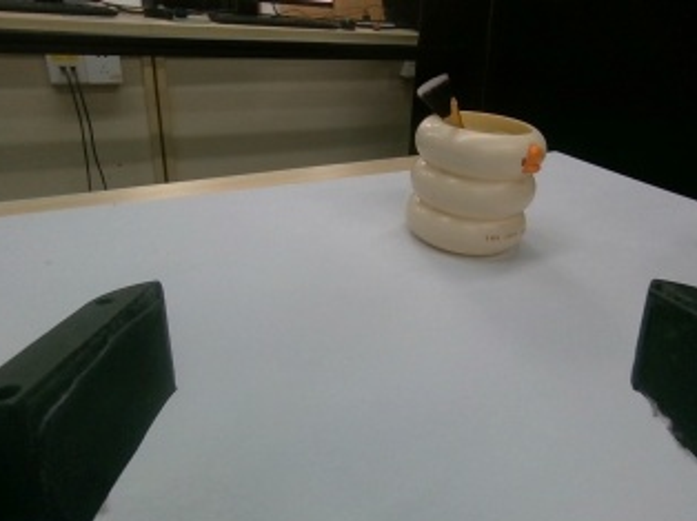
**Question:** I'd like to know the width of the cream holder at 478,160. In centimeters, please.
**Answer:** Around 9.6 centimeters

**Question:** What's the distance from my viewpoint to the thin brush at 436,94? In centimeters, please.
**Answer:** Around 36.3 centimeters

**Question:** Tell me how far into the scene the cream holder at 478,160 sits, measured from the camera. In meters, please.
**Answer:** Around 0.350 meters

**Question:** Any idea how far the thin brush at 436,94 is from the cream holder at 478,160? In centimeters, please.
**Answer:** Around 6.2 centimeters

